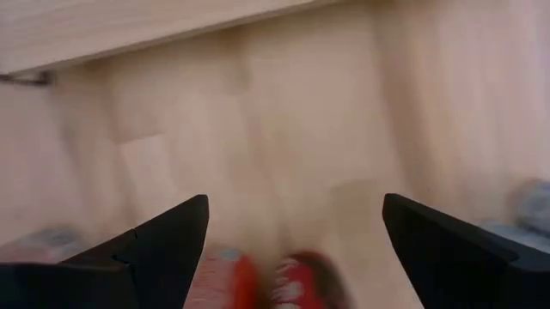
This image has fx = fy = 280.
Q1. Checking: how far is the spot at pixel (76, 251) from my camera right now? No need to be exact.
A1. The spot at pixel (76, 251) sits about 27 cm away.

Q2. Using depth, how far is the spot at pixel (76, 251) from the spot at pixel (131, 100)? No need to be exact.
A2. 16 cm or so.

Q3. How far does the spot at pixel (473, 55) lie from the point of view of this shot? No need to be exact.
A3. Roughly 24 cm from the viewpoint.

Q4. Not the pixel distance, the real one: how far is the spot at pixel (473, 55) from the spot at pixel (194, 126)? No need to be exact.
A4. My estimate is 25 cm.

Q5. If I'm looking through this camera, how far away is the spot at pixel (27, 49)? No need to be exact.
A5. 22 cm, roughly.

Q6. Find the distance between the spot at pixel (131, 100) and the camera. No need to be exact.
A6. It's about 25 cm away.

